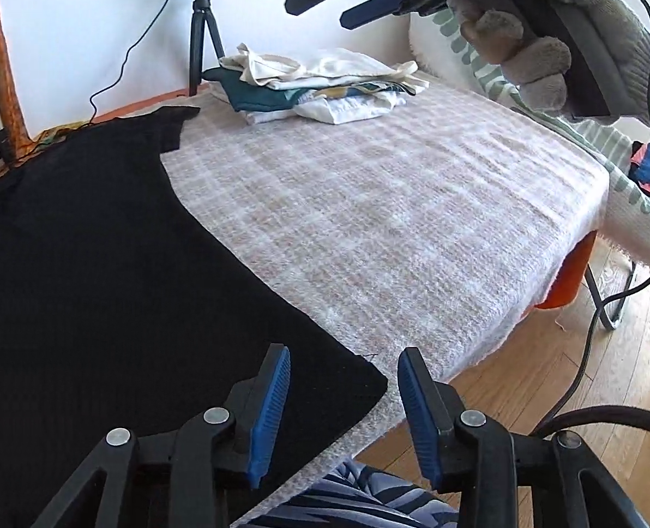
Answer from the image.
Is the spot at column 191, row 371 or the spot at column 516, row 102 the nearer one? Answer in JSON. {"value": "spot at column 191, row 371"}
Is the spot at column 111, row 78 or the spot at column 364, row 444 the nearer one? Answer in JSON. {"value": "spot at column 364, row 444"}
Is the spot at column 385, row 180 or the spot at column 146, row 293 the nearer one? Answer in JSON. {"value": "spot at column 146, row 293"}
